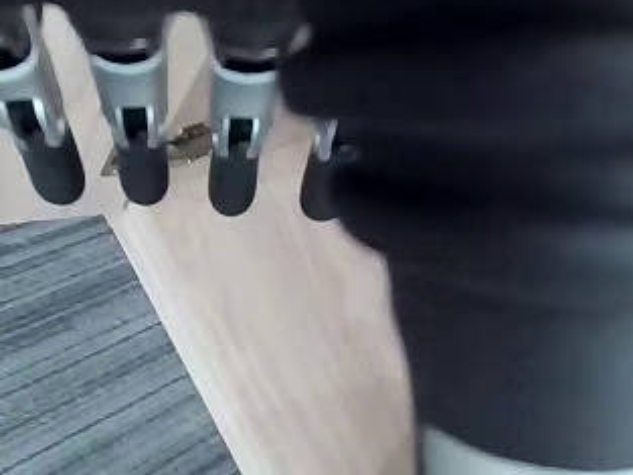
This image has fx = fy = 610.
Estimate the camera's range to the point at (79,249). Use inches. around 24.1 in
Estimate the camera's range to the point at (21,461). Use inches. around 19.8 in
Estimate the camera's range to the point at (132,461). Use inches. around 22.0 in
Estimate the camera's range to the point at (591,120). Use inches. around 2.0 in
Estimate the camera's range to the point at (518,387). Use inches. around 2.4 in
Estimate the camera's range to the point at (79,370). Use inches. around 22.2 in
